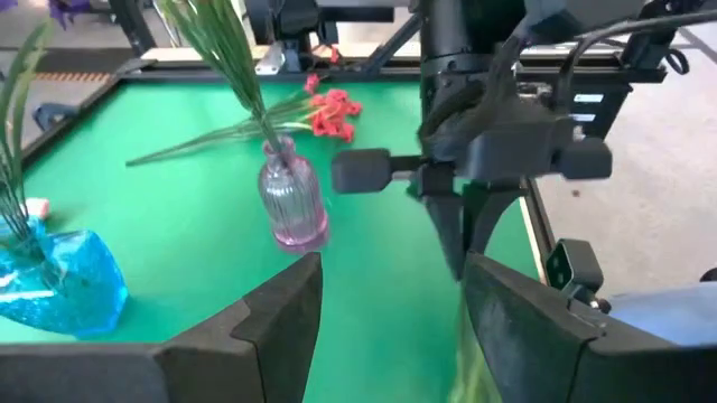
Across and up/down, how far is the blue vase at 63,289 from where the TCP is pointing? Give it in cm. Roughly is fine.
25 to the left, 11 down
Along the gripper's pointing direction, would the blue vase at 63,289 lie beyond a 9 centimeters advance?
yes
